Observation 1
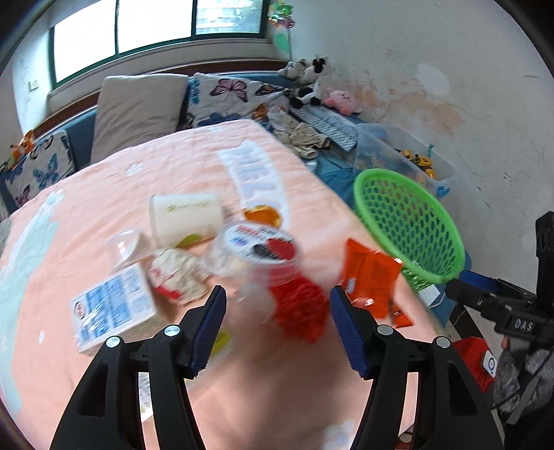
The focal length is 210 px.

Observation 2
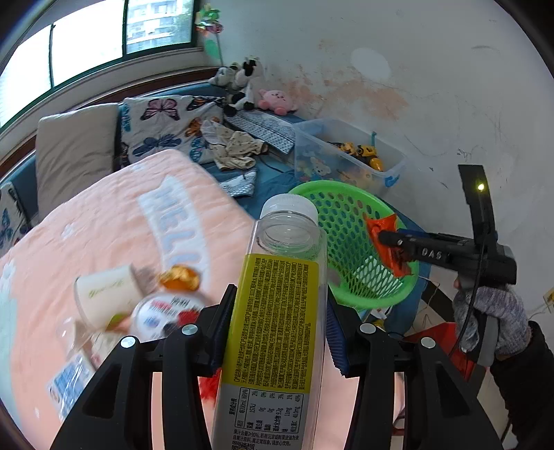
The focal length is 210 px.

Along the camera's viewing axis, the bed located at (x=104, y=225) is 30 cm out.
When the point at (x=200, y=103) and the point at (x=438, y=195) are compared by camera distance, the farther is the point at (x=200, y=103).
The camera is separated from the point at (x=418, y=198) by 80 cm.
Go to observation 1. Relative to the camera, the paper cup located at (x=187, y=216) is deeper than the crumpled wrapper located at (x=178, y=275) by 4 cm.
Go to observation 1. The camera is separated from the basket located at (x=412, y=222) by 44 cm.
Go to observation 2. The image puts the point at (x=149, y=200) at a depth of 35 cm.
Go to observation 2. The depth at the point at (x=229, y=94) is 111 cm.
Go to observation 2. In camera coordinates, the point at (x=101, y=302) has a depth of 17 cm.
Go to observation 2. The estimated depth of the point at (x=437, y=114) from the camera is 54 cm.
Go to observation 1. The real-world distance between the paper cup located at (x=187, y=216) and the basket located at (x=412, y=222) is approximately 48 cm.
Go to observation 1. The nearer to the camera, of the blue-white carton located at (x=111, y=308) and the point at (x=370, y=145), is the blue-white carton located at (x=111, y=308).
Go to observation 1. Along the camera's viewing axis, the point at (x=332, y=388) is 16 cm out.
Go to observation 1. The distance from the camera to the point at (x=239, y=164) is 38 cm.
